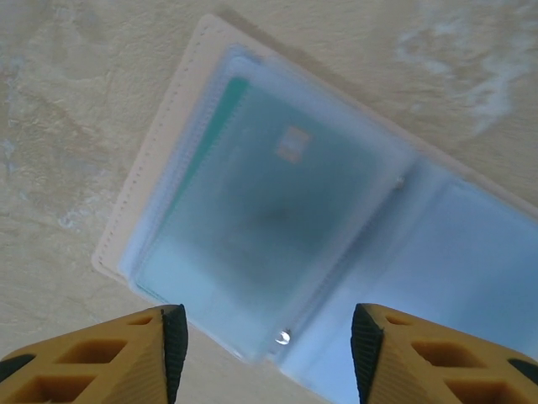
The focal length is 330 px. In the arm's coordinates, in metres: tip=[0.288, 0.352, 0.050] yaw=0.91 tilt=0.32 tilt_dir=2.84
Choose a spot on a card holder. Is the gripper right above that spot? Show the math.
Card holder: pixel (172, 126)
Spot straight below the gripper: (279, 278)
Offset right in the picture ≈ -0.041 m
Offset up in the picture ≈ 0.056 m
Picture right, in the arm's axes = (cos(yaw), sin(yaw)) = (cos(0.91), sin(0.91)) = (0.614, 0.790)
Picture up, in the arm's axes = (-sin(yaw), cos(yaw)) = (-0.790, 0.614)
Move = offset right × picture right + offset up × picture up = -0.041 × (0.614, 0.790) + 0.056 × (-0.790, 0.614) = (-0.069, 0.002) m
Target = tip + move = (0.288, 0.352) + (-0.069, 0.002) = (0.219, 0.354) m
Distance to move = √((-0.069)² + 0.002²) = 0.069 m
Lined up (within 0.02 m)? 0.069 ≥ 0.02, so no
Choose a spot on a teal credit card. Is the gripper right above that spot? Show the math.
Teal credit card: pixel (252, 202)
Spot straight below the gripper: (279, 278)
Offset right in the picture ≈ -0.010 m
Offset up in the picture ≈ 0.029 m
Picture right, in the arm's axes = (cos(yaw), sin(yaw)) = (cos(0.91), sin(0.91)) = (0.614, 0.790)
Picture up, in the arm's axes = (-sin(yaw), cos(yaw)) = (-0.790, 0.614)
Move = offset right × picture right + offset up × picture up = -0.010 × (0.614, 0.790) + 0.029 × (-0.790, 0.614) = (-0.029, 0.010) m
Target = tip + move = (0.288, 0.352) + (-0.029, 0.010) = (0.259, 0.362) m
Distance to move = √((-0.029)² + 0.010²) = 0.031 m
Lined up (within 0.02 m)? 0.031 ≥ 0.02, so no
